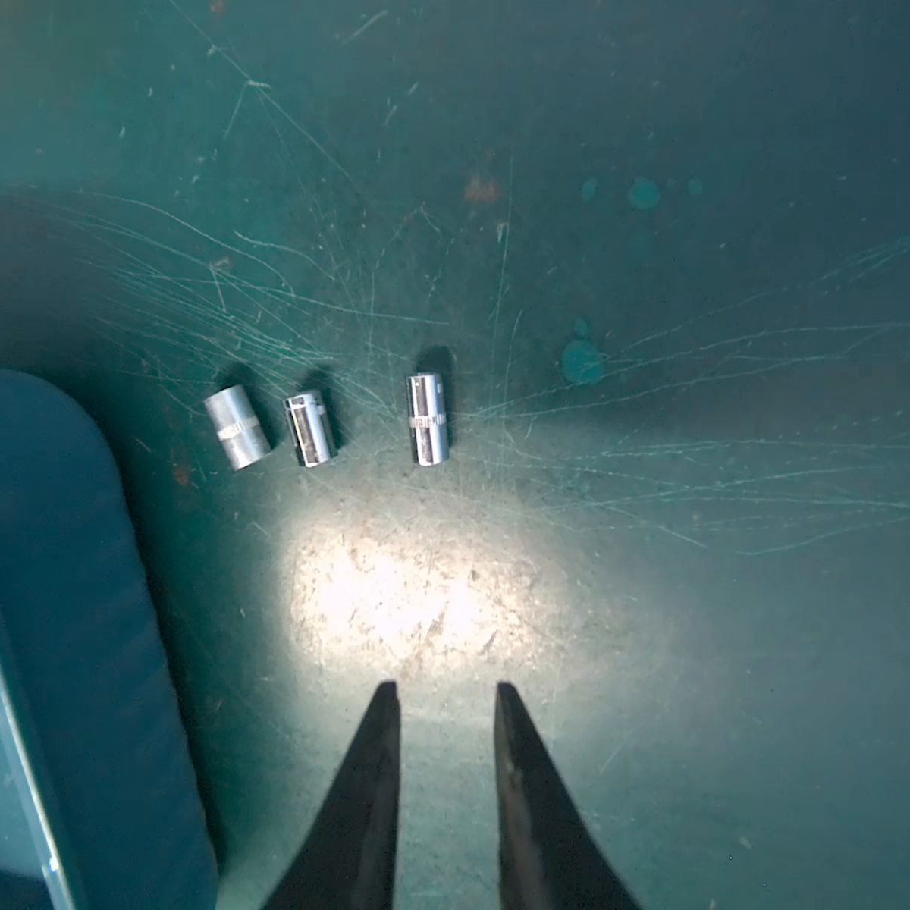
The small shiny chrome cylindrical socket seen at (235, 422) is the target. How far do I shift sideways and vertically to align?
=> 0.062 m to the left, 0.022 m up
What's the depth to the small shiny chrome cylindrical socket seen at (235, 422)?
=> 0.159 m
